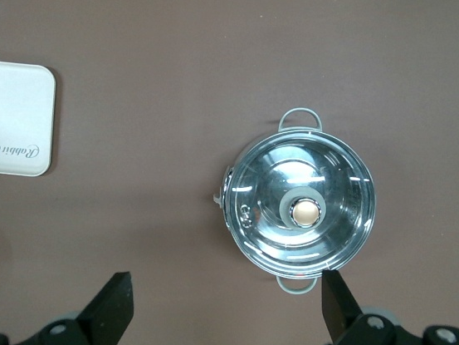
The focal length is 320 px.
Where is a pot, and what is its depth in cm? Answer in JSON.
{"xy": [295, 199], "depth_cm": 47.0}
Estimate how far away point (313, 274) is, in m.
0.52
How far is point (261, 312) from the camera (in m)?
0.66
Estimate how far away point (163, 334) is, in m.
0.66
